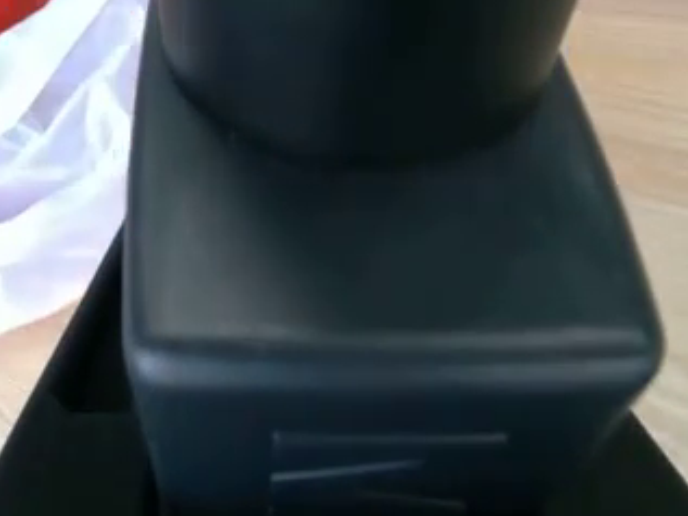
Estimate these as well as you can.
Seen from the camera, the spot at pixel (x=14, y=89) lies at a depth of 0.240 m.
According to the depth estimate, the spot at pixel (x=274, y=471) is 0.063 m from the camera.
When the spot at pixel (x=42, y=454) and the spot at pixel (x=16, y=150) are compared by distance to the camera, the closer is the spot at pixel (x=42, y=454).
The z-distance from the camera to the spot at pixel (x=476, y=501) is 0.071 m.
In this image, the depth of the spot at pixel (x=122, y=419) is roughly 0.077 m.
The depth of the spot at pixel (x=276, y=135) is 0.060 m.
